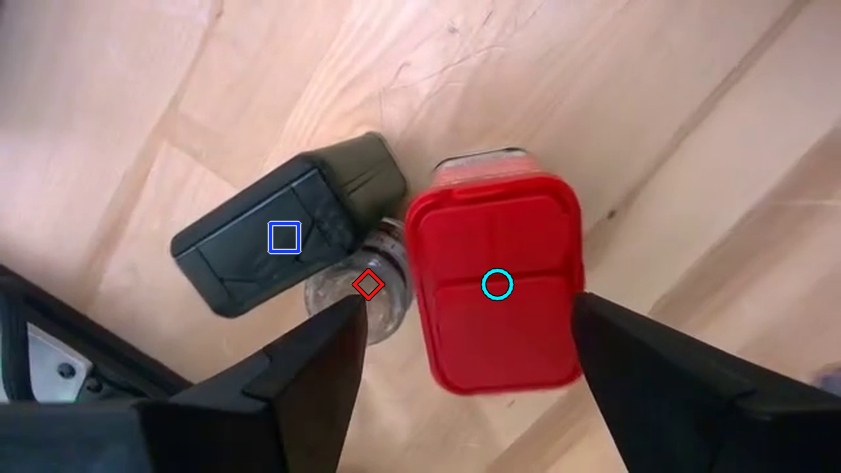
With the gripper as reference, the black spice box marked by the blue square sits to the left.
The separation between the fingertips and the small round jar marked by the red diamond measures 5.0 cm.
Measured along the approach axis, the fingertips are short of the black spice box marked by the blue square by 1.6 cm.
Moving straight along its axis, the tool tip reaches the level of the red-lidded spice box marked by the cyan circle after 1.0 cm.
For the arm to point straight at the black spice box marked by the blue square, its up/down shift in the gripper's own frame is 1.6 cm up.
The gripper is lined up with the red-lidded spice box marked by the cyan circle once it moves 1.0 cm right and 0.4 cm up.
